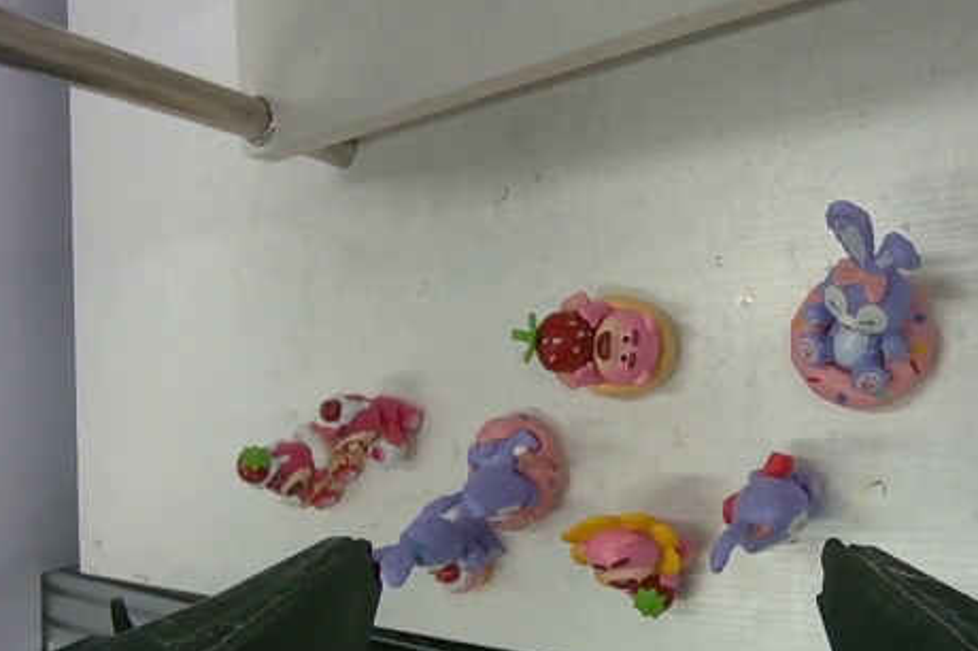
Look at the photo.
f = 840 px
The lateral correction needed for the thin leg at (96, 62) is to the left.
